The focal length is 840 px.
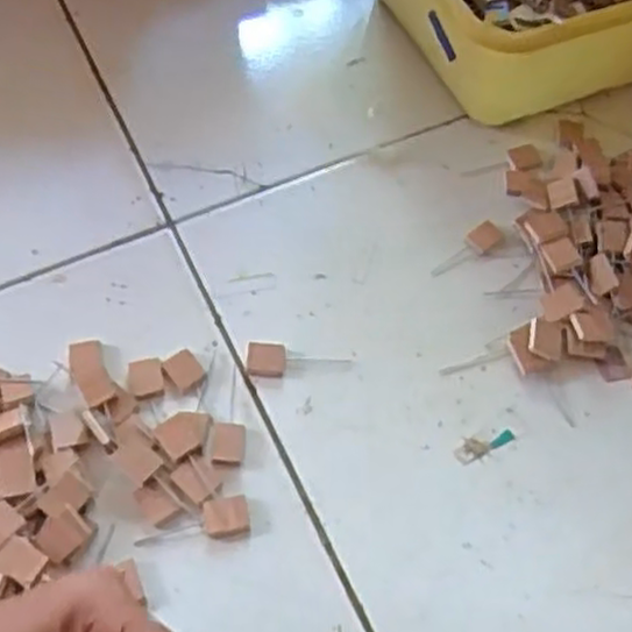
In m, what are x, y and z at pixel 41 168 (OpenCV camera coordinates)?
(-0.204, -0.111, 0.629)

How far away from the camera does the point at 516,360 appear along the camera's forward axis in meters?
0.54

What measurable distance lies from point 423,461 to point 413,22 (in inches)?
13.23

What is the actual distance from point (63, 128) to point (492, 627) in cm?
45.8

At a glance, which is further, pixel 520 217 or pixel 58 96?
pixel 58 96

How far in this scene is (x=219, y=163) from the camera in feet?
2.05

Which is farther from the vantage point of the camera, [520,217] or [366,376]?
[520,217]

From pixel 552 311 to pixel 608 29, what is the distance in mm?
195

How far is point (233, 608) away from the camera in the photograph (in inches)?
18.47

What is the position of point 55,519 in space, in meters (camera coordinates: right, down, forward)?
(-0.141, 0.110, 0.479)

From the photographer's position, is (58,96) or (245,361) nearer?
(245,361)

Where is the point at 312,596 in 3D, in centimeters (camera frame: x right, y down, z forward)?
(-0.1, 15.1, 47.2)

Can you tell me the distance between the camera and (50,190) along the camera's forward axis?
0.62 metres

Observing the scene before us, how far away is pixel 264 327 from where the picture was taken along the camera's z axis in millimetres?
560

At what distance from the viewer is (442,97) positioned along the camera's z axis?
65.2cm

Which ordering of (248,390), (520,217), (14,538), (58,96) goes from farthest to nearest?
(58,96)
(520,217)
(248,390)
(14,538)

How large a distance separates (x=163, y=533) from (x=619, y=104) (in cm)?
47.0

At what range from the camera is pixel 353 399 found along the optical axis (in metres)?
0.53

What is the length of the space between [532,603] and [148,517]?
218 millimetres

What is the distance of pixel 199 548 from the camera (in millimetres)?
484

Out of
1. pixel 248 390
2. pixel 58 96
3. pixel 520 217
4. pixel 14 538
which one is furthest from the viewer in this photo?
pixel 58 96

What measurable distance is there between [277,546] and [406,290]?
186 mm

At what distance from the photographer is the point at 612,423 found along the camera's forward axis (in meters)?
0.52
